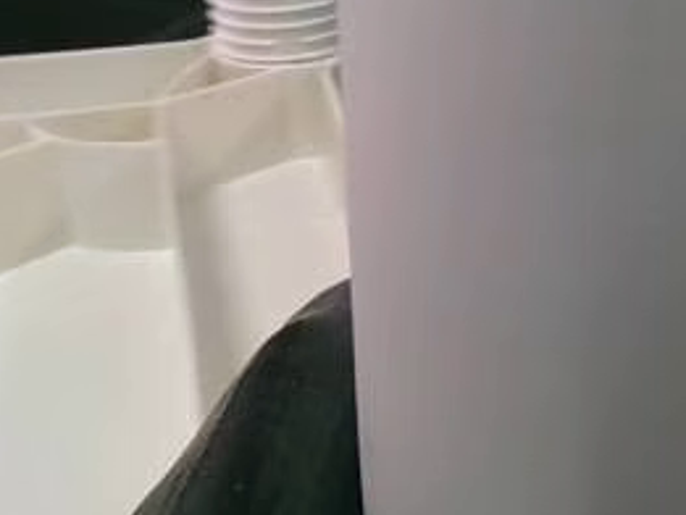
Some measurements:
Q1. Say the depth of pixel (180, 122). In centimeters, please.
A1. 31.0 cm.

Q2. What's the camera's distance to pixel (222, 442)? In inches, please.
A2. 2.6 in.

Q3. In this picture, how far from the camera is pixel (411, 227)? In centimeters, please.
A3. 5.6 cm.

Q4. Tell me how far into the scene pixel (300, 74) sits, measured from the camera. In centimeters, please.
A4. 31.5 cm.

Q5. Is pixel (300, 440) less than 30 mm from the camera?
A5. No.

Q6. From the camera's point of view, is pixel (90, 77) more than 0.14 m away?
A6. Yes.

